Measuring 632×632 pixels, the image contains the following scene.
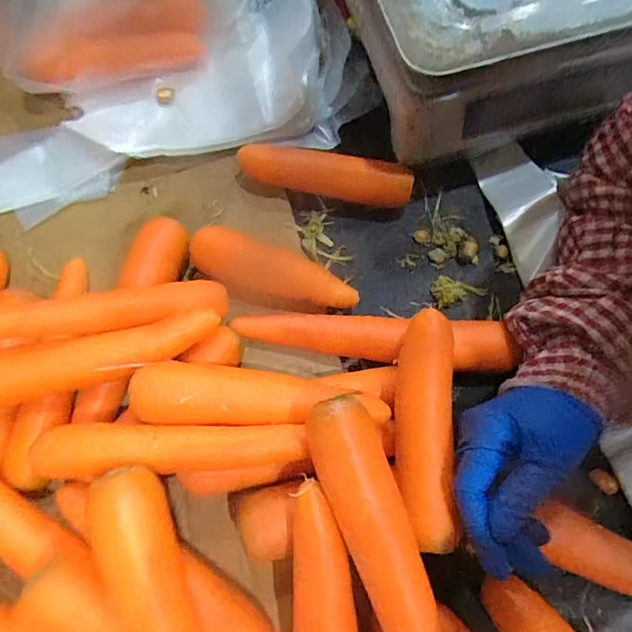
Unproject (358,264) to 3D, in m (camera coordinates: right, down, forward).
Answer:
(0.035, -0.043, 0.376)

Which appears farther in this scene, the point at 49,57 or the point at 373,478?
the point at 49,57

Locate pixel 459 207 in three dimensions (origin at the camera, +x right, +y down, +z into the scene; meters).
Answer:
(0.120, -0.091, 0.381)

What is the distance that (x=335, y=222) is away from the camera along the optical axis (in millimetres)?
383

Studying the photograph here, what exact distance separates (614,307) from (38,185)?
0.445 metres

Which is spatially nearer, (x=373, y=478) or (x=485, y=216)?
(x=373, y=478)

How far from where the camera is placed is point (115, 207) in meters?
0.386

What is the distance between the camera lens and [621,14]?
304mm

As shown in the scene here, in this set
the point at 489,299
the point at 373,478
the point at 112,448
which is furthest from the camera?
the point at 489,299

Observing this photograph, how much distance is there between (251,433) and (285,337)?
0.085 meters

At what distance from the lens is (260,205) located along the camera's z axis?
0.385 meters

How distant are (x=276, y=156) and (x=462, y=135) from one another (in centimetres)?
14.9

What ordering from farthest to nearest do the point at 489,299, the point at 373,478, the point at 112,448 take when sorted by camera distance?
1. the point at 489,299
2. the point at 112,448
3. the point at 373,478

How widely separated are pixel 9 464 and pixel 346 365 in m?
0.244

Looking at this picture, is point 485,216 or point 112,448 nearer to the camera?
point 112,448

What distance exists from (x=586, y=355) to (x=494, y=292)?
0.098 m

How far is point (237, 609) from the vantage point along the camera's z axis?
27.3 cm

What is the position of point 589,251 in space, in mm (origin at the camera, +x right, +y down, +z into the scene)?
(185, -44, 307)

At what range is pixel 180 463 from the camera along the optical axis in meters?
0.271

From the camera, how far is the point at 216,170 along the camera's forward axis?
39.1cm

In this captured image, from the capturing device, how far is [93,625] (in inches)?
9.58

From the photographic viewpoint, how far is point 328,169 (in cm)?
36.1

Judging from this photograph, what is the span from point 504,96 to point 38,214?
390 millimetres
